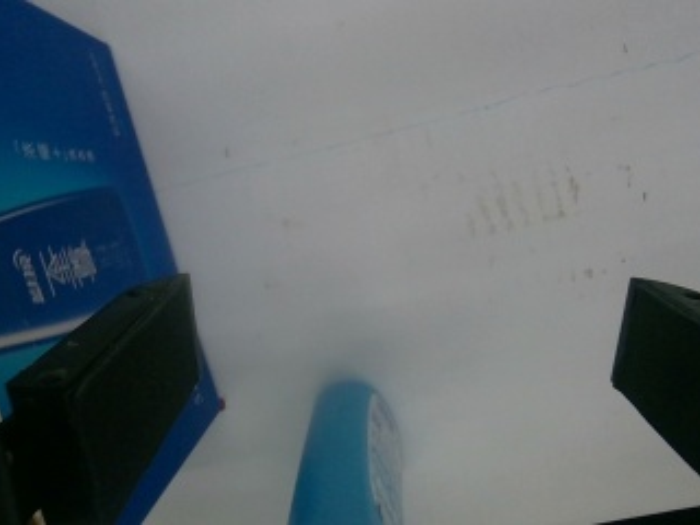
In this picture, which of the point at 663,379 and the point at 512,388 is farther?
the point at 512,388

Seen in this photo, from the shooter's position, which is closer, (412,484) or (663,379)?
(663,379)

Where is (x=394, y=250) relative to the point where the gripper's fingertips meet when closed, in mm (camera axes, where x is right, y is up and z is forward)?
(18, 15, 192)

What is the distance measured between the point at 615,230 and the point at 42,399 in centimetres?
31.9

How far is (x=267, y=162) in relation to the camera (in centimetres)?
30.1

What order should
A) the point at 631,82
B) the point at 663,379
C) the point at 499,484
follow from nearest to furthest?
1. the point at 663,379
2. the point at 631,82
3. the point at 499,484

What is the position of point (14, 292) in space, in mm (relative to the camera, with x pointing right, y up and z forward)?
(-123, -11, 174)

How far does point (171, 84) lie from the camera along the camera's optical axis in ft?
0.973

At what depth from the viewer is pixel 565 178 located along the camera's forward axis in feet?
0.965

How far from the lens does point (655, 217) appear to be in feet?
0.971

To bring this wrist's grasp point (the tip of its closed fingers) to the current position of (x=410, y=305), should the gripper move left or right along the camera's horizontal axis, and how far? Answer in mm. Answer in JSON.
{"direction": "right", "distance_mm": 28}

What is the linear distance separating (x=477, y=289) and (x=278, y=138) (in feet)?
0.523

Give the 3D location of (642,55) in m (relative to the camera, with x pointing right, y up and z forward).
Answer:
(0.175, 0.124, 0.280)

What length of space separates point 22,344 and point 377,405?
0.197 m

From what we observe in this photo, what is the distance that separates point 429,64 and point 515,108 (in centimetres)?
5.9

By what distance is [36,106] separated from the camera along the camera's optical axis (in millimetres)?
210

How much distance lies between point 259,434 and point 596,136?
0.966 feet

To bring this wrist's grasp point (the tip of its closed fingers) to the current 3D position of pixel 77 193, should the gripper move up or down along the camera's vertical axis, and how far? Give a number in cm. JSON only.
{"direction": "up", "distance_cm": 4.0}

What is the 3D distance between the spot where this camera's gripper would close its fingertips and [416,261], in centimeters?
19.6

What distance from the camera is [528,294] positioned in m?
0.307

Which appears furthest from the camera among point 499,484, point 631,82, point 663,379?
point 499,484

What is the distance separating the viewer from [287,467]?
33.4cm

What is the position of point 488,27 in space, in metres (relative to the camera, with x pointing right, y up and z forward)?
(0.083, 0.141, 0.282)

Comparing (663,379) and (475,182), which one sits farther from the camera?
(475,182)

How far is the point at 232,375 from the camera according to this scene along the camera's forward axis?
1.064 feet

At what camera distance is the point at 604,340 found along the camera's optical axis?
1.019 ft

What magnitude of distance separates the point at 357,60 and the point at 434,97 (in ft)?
0.170
